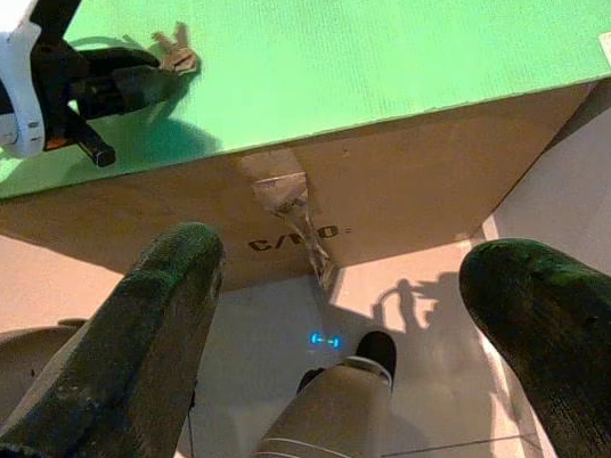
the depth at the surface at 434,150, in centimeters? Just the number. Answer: 37.6
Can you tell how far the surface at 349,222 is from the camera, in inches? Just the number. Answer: 20.4
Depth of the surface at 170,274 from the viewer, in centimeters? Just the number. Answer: 7.5
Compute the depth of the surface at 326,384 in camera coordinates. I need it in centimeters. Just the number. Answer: 32.0
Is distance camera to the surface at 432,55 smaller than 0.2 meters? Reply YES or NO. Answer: NO.
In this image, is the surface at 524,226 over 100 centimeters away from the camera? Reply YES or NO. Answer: NO.
